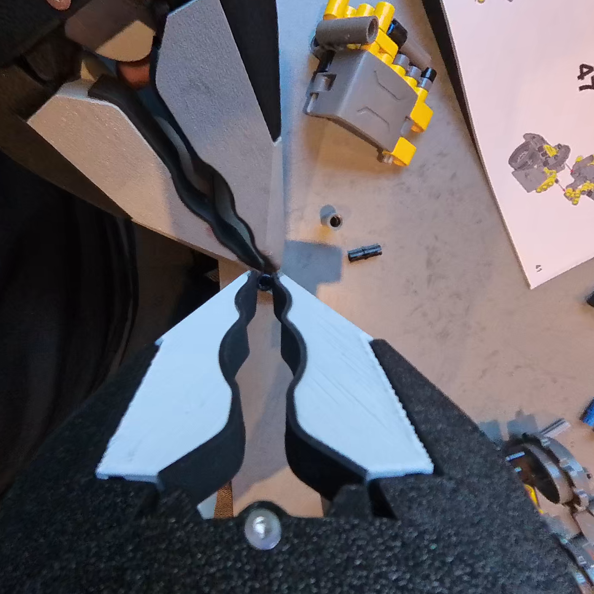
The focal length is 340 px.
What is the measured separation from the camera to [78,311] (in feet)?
0.657

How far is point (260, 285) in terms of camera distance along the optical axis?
147mm

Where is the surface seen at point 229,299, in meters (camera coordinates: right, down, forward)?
(-0.024, 0.001, 0.113)

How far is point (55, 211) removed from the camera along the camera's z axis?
18.3cm

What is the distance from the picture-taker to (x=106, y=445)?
0.063 meters

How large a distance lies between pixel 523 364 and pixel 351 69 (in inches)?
6.95

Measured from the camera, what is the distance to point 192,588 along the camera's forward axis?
0.139ft

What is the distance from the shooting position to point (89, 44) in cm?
8.9

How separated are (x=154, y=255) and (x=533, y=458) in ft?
0.956

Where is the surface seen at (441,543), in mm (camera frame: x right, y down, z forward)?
(21, 37, 51)

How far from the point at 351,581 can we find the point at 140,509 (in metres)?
0.035

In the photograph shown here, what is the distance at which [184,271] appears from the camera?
0.988 feet

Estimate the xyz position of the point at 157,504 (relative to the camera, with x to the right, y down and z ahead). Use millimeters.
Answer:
(-25, 37, 57)

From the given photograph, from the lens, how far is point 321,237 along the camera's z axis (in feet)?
0.572

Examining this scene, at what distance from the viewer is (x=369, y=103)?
0.141 m
